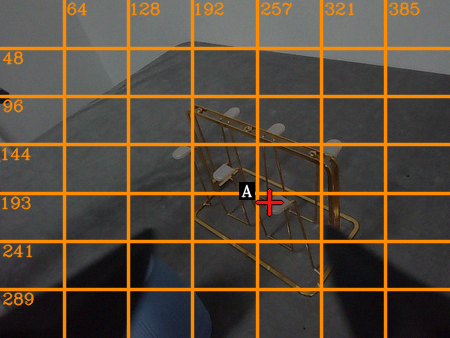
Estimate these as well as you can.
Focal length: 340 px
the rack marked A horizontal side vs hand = Right.
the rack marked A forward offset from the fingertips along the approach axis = 7.9 in.
